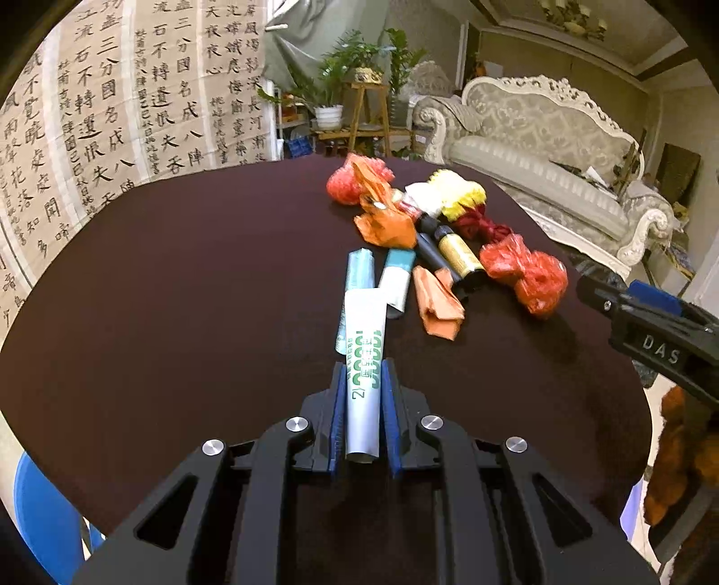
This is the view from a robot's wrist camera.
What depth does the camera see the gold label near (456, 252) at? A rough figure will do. About 8 in from the camera.
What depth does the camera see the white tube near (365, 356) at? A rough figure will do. About 5 in from the camera.
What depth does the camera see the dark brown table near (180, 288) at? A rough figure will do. About 8 in from the camera.
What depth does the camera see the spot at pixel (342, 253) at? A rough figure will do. About 9 in from the camera.
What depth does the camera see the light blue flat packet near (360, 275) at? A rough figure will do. About 8 in from the camera.
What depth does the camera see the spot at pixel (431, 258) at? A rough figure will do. About 8 in from the camera.
